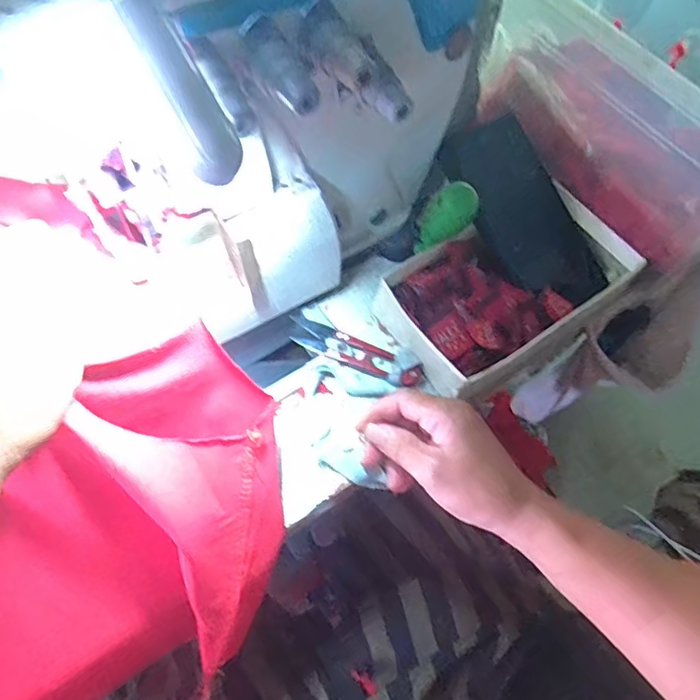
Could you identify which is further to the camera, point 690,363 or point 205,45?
point 690,363

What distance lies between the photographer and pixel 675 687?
0.295m

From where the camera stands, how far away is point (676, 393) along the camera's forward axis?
135.3cm

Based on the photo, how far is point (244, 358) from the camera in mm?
453

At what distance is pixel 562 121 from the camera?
1.351 ft

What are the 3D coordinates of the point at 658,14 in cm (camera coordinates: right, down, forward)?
(26.8, -29.1, 46.4)

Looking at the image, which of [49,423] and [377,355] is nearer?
[49,423]

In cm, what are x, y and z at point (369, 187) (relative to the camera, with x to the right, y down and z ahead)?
(1.4, -12.0, 39.3)

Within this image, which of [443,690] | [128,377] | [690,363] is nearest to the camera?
[128,377]

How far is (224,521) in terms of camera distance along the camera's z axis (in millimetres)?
317

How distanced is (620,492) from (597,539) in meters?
1.003

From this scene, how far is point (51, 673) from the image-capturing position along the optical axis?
11.74 inches

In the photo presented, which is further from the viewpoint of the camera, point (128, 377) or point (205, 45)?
point (128, 377)

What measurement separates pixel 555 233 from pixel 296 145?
25.0 cm

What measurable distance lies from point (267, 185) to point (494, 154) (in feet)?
0.799

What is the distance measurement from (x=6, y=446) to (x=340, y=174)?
25.4 cm

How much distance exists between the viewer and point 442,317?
0.385 metres

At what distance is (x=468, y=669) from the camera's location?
16.06 inches

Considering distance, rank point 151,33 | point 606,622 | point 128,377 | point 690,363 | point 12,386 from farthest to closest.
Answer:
point 690,363 > point 606,622 > point 128,377 > point 12,386 > point 151,33

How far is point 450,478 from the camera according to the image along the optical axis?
0.312 meters

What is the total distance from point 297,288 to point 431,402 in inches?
5.10

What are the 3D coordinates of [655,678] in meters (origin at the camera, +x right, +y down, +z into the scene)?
(0.173, 0.186, 0.303)

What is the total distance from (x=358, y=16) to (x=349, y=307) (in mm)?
206
